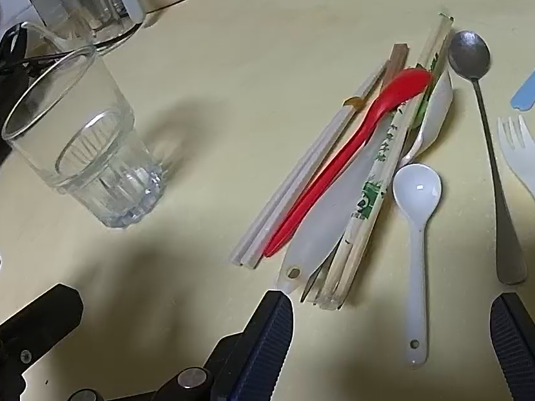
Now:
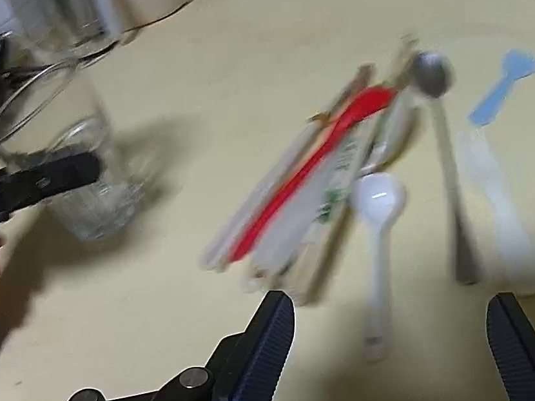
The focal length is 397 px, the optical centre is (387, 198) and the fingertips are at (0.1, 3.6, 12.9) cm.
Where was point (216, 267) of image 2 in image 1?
[249, 264]
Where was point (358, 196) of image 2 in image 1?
[396, 188]
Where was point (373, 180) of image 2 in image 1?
[411, 171]
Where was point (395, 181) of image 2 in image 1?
[434, 172]
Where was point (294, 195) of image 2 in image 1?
[329, 187]
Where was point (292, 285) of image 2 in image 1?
[329, 287]
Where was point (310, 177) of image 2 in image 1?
[346, 167]
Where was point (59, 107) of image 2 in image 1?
[78, 96]
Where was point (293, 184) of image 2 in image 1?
[328, 175]
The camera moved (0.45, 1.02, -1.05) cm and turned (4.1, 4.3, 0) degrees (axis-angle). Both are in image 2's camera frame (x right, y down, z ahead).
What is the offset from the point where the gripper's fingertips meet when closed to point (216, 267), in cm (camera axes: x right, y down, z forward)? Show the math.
Match in image 1: (249, 264)
Lens distortion: too large to triangulate
Depth by eye ≈ 19.9 cm
Right of the camera ≈ -9.2 cm
Down from the camera ≈ 3.7 cm
Offset = (right, down, depth) - fingertips = (-9.2, 3.7, 19.9) - (0.1, 3.6, 12.9) = (-9.3, 0.1, 7.0) cm
Between the fingers? no
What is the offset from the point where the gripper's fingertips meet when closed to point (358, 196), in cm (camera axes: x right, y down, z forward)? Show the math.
Match in image 1: (396, 188)
Lens distortion: small
Corrected for the turn = (396, 188) rotated by (-4.1, -4.3, 0) degrees = (366, 216)
Shift in y = 216 - 196 = 20 px
Pixels from centre = 216 - 198 = 18 px
Depth = (focal length × move down - pixels from centre × move ahead) / shift = (397 × 1.02 - 18 × (-1.05)) / 20 = (404.94 - (-18.9)) / 20 = 423.84 / 20 = 21.2 cm
Right of the camera = (x - centre x) × depth / focal length = (358 - 387) × 21.2 / 397 = -1.5 cm
Down from the camera = (y - centre y) × depth / focal length = (196 - 198) × 21.2 / 397 = -0.1 cm
Offset = (right, down, depth) - fingertips = (-1.5, -0.1, 21.2) - (0.1, 3.6, 12.9) = (-1.6, -3.7, 8.3) cm
Between the fingers? no
